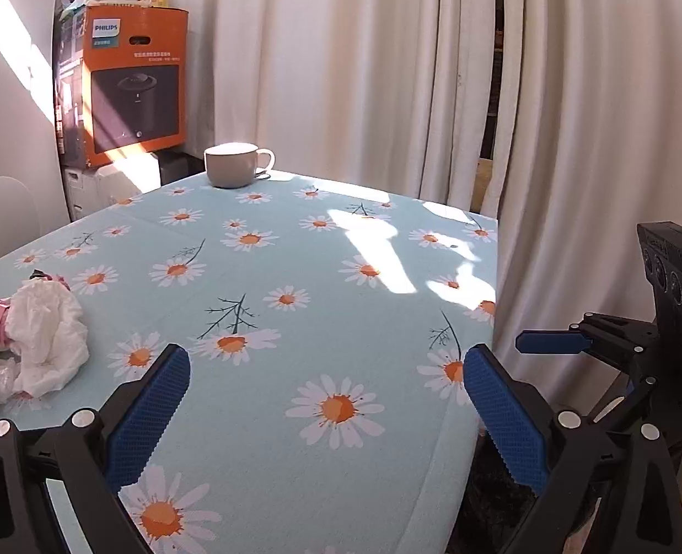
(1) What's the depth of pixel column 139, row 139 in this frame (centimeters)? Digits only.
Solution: 93.5
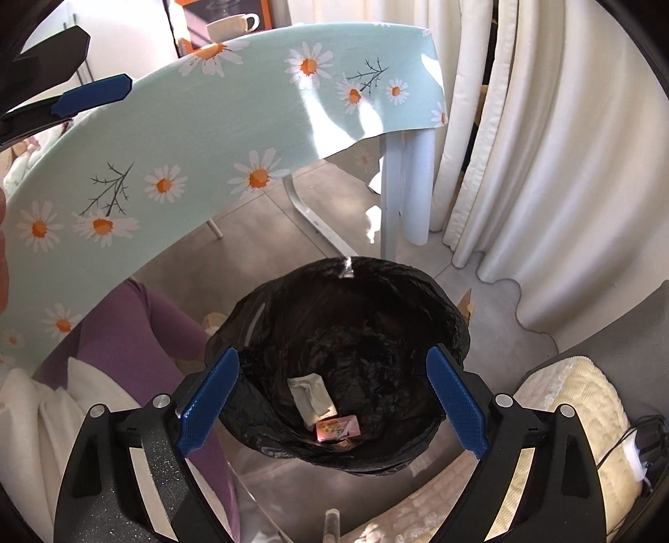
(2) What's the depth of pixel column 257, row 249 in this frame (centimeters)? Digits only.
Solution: 97.7
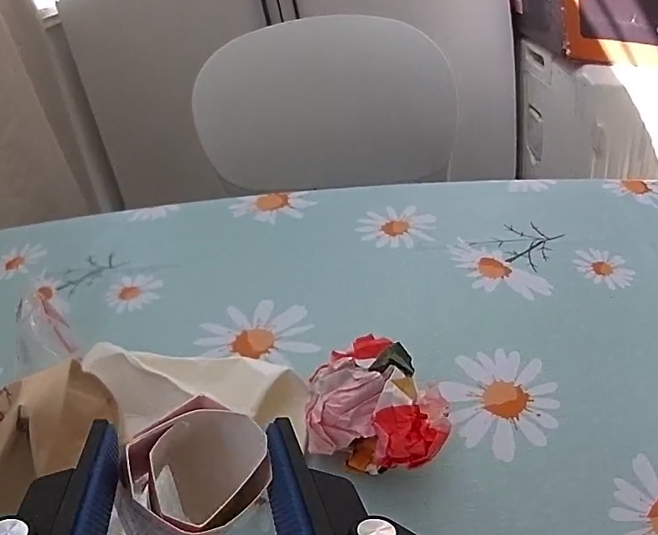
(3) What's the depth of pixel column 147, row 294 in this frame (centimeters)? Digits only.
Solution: 31.7
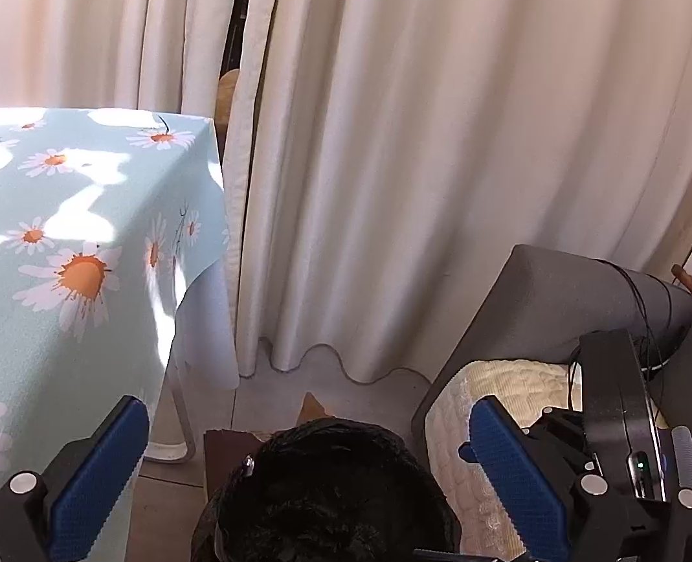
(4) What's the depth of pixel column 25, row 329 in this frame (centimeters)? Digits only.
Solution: 11.9
